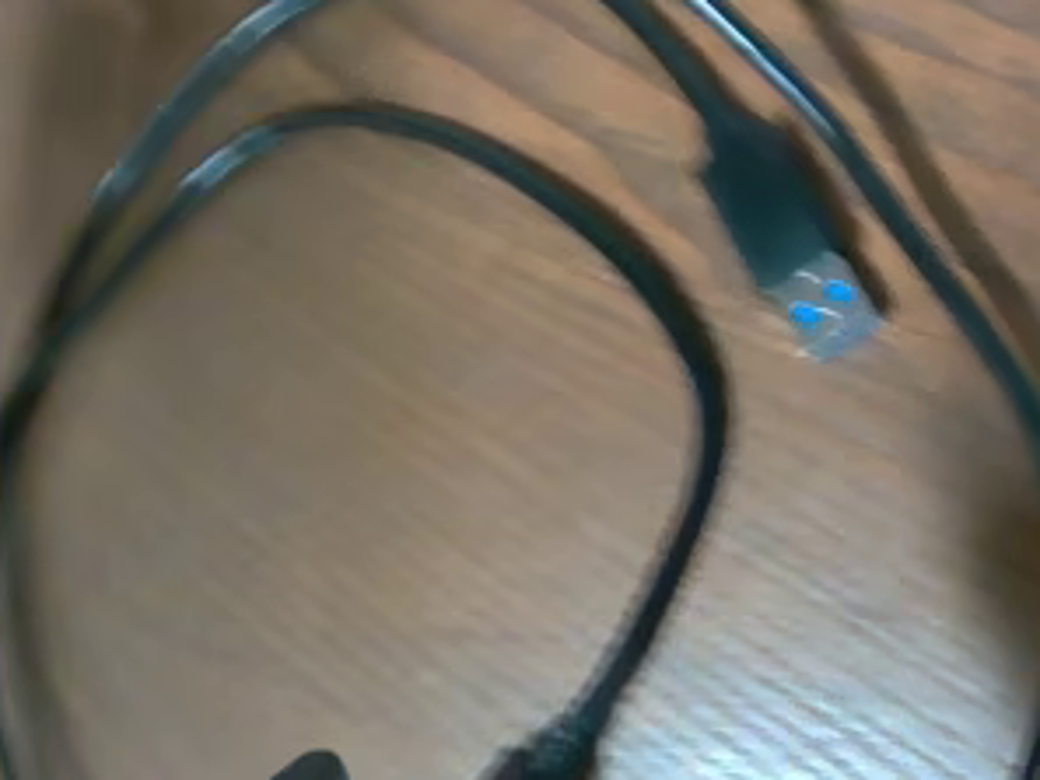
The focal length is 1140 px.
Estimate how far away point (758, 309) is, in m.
0.184
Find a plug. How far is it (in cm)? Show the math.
Pixel: (765, 187)
Edge pixels: (740, 257), (834, 210)
Apparent span = √((834 - 740)² + (257 - 210)²) = 105 px
Physical span ≈ 1.6 cm
Distance from the camera = focal length · physical span / apparent span = 1140 · 1.6 / 105 = 17.4 cm
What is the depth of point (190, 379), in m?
0.236
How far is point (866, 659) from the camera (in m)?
0.167
